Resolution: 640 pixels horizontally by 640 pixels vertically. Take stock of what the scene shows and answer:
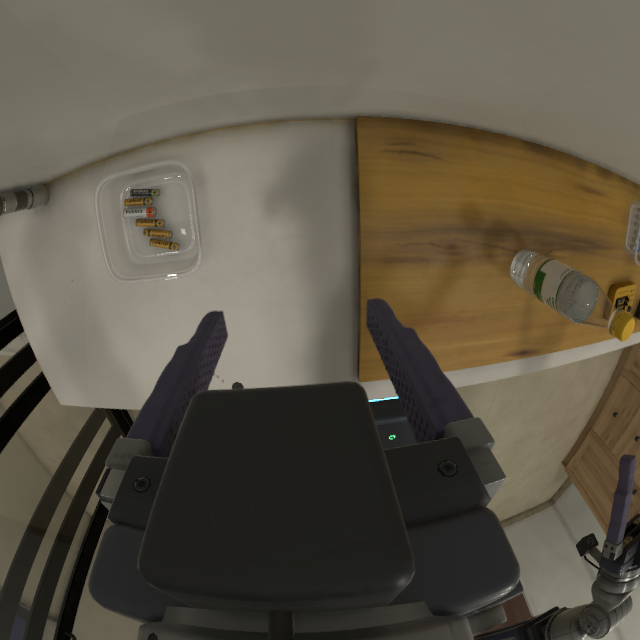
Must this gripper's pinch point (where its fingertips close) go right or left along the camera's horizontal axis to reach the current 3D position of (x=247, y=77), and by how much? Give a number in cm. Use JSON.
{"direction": "left", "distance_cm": 3.6}

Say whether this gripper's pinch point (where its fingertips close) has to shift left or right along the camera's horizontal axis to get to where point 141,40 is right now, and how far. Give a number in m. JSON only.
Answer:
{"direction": "left", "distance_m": 0.066}

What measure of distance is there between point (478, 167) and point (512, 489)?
230.9 centimetres

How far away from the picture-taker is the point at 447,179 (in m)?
0.333

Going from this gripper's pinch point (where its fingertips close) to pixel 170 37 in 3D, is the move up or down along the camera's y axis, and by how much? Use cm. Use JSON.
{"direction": "up", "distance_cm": 12.8}

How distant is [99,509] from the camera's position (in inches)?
27.17

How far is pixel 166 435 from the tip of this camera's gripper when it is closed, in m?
0.102

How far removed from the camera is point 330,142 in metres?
0.323

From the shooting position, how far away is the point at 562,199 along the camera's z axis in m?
0.344

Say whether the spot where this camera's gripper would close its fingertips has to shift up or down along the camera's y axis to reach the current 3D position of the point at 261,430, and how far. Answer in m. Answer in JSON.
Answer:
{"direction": "down", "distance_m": 0.017}

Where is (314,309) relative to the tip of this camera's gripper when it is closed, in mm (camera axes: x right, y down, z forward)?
(6, -14, 254)

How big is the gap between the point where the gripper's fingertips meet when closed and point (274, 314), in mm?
258

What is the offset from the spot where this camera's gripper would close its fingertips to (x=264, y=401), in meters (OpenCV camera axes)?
(0.005, 0.014, -0.122)

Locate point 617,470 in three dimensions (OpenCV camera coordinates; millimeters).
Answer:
(1881, 951, 1022)

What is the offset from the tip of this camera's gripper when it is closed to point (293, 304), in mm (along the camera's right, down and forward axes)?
(-23, -21, 249)

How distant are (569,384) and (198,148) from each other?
1814 mm

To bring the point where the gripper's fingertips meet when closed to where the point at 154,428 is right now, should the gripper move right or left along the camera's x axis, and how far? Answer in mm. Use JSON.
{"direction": "left", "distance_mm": 38}

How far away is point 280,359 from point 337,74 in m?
0.384

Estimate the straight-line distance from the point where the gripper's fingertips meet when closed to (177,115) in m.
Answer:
0.227

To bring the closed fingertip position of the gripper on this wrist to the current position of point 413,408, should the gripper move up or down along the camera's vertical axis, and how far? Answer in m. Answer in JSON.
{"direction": "down", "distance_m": 0.032}
